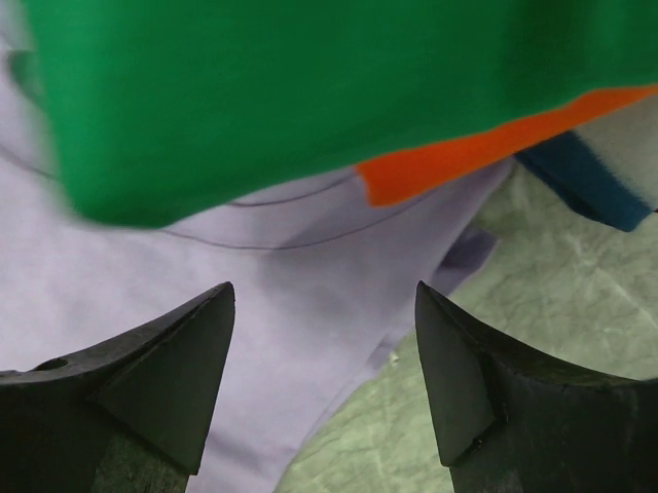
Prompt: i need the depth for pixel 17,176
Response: 18.4 cm

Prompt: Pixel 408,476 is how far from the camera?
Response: 20.2 cm

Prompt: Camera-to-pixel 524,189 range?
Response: 16.0 cm

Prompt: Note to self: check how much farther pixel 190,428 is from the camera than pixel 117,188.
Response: 6.4 cm

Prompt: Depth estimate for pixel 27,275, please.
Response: 19.3 cm

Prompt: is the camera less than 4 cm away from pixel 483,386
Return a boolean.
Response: false

